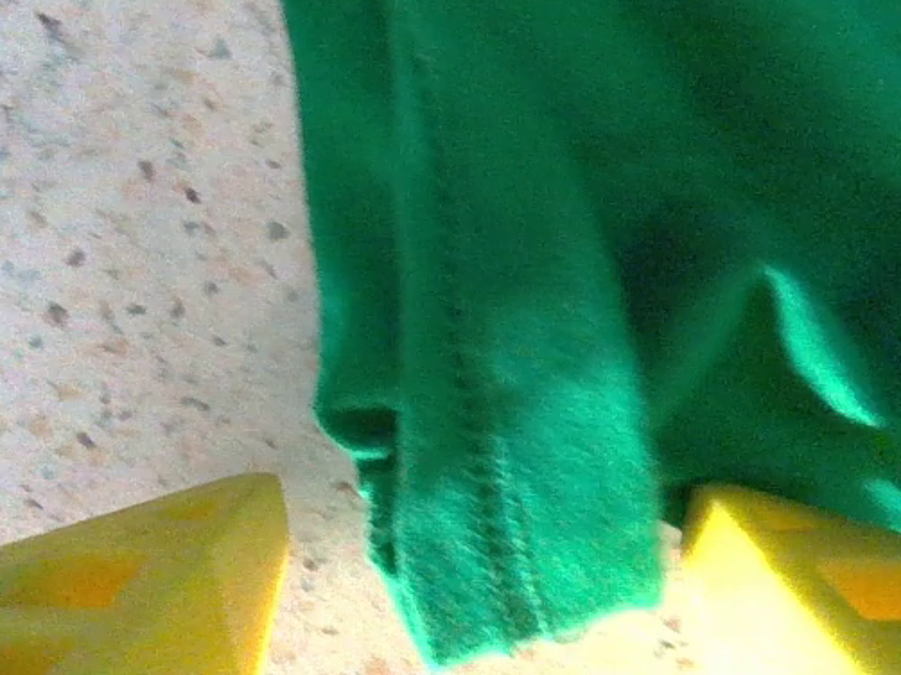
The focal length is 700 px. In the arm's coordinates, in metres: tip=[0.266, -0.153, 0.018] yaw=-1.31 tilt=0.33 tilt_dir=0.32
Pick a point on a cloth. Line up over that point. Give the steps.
Cloth: at (675, 110)
Going straight down, the gripper lands at: (483, 517)
Error right in the picture ≈ 0.025 m
Error up in the picture ≈ 0.053 m
Picture right, in the arm's axes = (cos(yaw), sin(yaw)) = (cos(-1.31), sin(-1.31)) = (0.258, -0.966)
Picture up, in the arm's axes = (-sin(yaw), cos(yaw)) = (0.966, 0.258)
Move = error right * picture right + error up * picture up = 0.025 * (0.258, -0.966) + 0.053 * (0.966, 0.258) = (0.058, -0.010) m
New position = tip + move = (0.266, -0.153) + (0.058, -0.010) = (0.324, -0.163) m
Distance to move = sqrt(0.058^2 + (-0.010)^2) = 0.059 m
Lined up before the move (within 0.02 m)? 0.059 >= 0.02, so no
